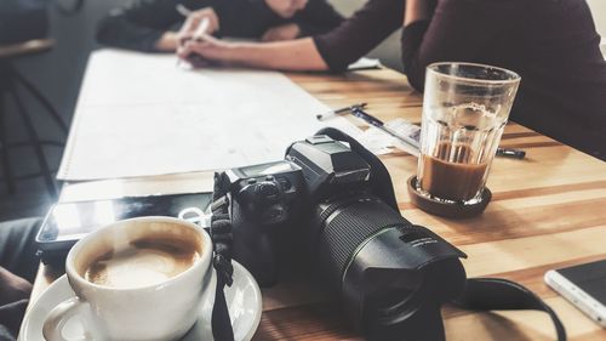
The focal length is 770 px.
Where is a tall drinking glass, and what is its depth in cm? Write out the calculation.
Location: (462, 129)
Edges: (444, 202), (478, 64)
Size in the image = √((478 - 444)² + (202 - 64)²) = 142 px
Real size ≈ 11.9 cm
Distance from the camera = focal length × real size / size in the image = 770 × 11.9 / 142 = 64.5 cm
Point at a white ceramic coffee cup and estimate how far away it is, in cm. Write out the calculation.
Location: (133, 302)
Edges: (44, 323), (210, 262)
Size in the image = √((210 - 44)² + (323 - 262)²) = 177 px
Real size ≈ 10.7 cm
Distance from the camera = focal length × real size / size in the image = 770 × 10.7 / 177 = 46.5 cm
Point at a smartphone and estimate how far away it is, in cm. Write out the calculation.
Location: (110, 211)
Edges: (40, 229), (211, 198)
Size in the image = √((211 - 40)² + (229 - 198)²) = 174 px
Real size ≈ 13.1 cm
Distance from the camera = focal length × real size / size in the image = 770 × 13.1 / 174 = 58.0 cm
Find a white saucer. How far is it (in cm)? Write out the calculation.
Location: (234, 297)
Edges: (26, 314), (261, 305)
Size in the image = √((261 - 26)² + (314 - 305)²) = 235 px
Real size ≈ 15.3 cm
Distance from the camera = focal length × real size / size in the image = 770 × 15.3 / 235 = 50.1 cm
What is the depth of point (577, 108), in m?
0.857
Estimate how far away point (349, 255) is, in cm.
50.2
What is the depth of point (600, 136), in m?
0.834
